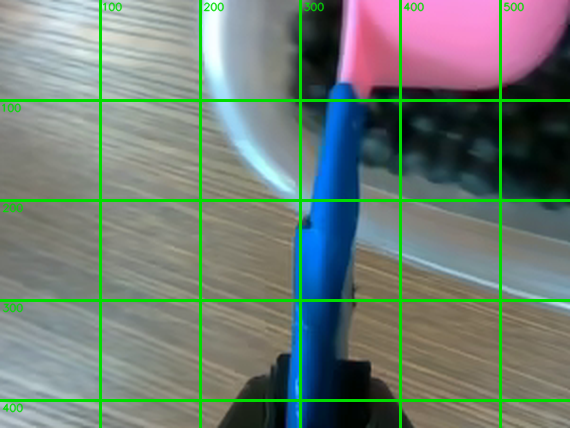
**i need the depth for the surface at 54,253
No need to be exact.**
Approx. 22cm.

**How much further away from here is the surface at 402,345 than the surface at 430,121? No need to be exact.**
Approx. 5cm.

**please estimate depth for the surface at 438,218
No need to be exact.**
Approx. 12cm.

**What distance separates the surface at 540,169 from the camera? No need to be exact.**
Approx. 14cm.

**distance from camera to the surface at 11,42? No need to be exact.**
Approx. 21cm.

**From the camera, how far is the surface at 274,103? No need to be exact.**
Approx. 12cm.

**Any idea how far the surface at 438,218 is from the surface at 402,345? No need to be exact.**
Approx. 8cm.

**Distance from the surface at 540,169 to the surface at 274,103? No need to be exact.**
Approx. 7cm.

